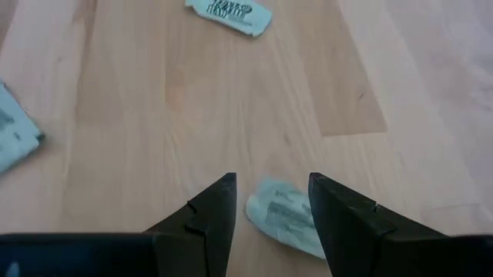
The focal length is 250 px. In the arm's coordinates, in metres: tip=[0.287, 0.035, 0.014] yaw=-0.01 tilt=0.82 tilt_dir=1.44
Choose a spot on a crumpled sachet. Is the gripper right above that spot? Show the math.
Crumpled sachet: pixel (286, 215)
Going straight down, the gripper lands at: (261, 197)
Offset right in the image ~ 0.013 m
Offset up in the image ~ -0.009 m
Image right, in the arm's axes = (cos(yaw), sin(yaw)) = (cos(-0.01), sin(-0.01)) = (1.000, -0.010)
Image up, in the arm's axes = (-sin(yaw), cos(yaw)) = (0.010, 1.000)
Move = offset right * image right + offset up * image up = 0.013 * (1.000, -0.010) + (-0.009) * (0.010, 1.000) = (0.013, -0.009) m
Goal = tip + move = (0.287, 0.035) + (0.013, -0.009) = (0.300, 0.026) m
Distance to move = sqrt(0.013**2 + (-0.009)**2) = 0.016 m
Lined up (within 0.02 m)? 0.016 < 0.02, so yes
